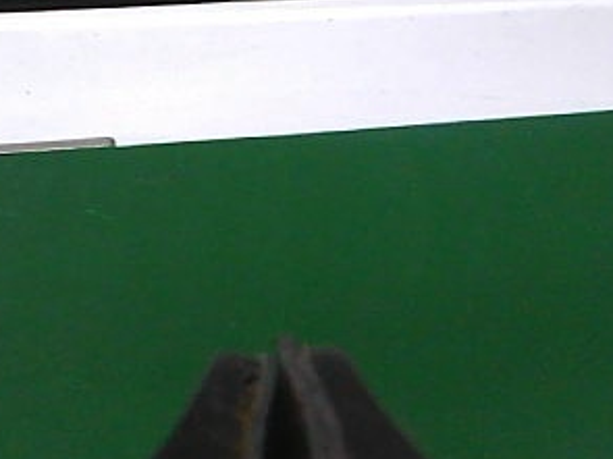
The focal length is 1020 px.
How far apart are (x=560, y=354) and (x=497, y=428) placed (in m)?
0.036

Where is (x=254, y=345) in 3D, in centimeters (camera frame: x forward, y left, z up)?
(32.9, 1.7, -3.7)

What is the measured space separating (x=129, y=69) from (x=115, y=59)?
12 mm

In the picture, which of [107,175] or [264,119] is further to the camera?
[264,119]

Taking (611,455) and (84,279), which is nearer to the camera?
(611,455)

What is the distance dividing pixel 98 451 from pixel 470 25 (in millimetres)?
339

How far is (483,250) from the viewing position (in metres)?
0.357

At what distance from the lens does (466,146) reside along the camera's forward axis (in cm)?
39.1

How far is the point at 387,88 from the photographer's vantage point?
1.687 ft

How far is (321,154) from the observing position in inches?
15.17

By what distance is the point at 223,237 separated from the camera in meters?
0.358

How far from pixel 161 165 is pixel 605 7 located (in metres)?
0.301

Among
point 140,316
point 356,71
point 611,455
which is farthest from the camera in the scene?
point 356,71

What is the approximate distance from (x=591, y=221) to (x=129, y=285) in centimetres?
16.4

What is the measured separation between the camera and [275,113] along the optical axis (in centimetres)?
50.0

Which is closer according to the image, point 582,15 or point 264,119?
point 264,119

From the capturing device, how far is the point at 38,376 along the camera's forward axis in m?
0.318

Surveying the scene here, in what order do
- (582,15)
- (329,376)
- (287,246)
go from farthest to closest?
(582,15)
(287,246)
(329,376)

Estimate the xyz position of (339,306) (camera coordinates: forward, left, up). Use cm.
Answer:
(34.0, -1.1, -2.5)

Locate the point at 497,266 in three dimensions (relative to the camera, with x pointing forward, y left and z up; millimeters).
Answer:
(353, -65, -13)

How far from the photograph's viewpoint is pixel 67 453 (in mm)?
301

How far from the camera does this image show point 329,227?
36.2 centimetres
